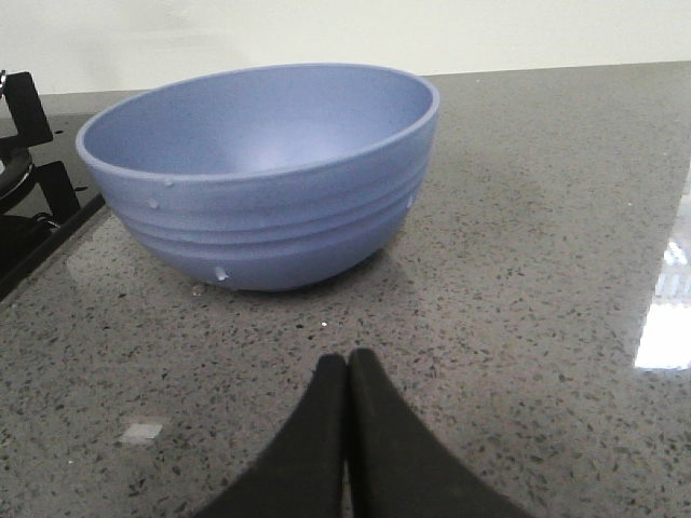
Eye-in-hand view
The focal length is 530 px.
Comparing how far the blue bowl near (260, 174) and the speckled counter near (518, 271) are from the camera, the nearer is the blue bowl.
